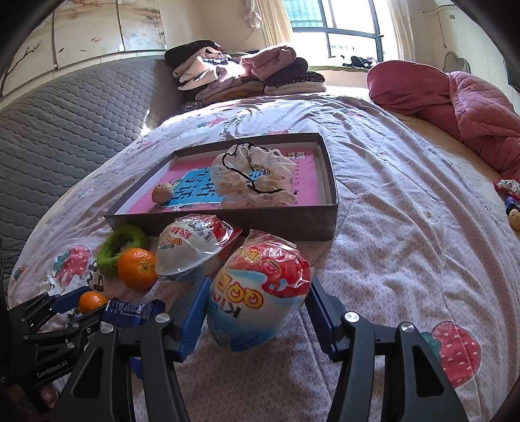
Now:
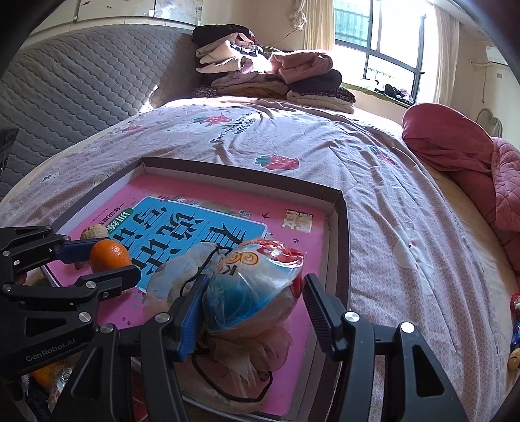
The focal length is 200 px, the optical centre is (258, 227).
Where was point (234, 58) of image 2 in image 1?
[209, 70]
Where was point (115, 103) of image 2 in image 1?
[118, 131]
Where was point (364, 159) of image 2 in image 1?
[336, 118]
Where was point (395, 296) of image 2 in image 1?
[371, 176]
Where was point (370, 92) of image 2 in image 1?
[338, 68]
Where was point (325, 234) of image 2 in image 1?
[315, 160]
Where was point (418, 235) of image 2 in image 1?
[384, 149]
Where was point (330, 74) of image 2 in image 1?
[296, 63]
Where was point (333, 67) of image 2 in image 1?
[297, 55]
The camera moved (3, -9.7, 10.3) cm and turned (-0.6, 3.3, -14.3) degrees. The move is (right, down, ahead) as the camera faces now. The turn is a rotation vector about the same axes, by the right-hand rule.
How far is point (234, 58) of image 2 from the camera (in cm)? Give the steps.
Same point in image 1: (209, 70)
Lens distortion: too large to triangulate
Depth by eye: about 84.5 cm
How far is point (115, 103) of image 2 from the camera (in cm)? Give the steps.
Same point in image 1: (118, 131)
Lens distortion: too large to triangulate
Depth by eye: about 58.1 cm
